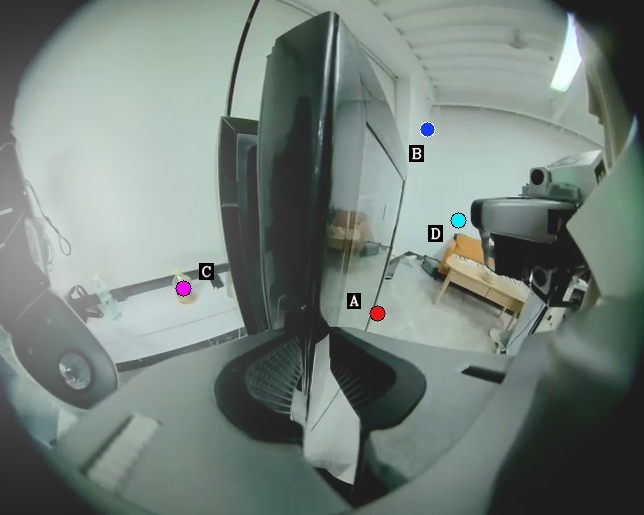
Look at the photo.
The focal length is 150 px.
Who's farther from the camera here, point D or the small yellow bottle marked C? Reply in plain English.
Probably point D.
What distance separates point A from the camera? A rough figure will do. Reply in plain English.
Somewhere near 1.3 m.
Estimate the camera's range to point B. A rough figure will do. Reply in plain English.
Approximately 1.6 m.
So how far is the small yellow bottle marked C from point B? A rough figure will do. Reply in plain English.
approx 3.3 m
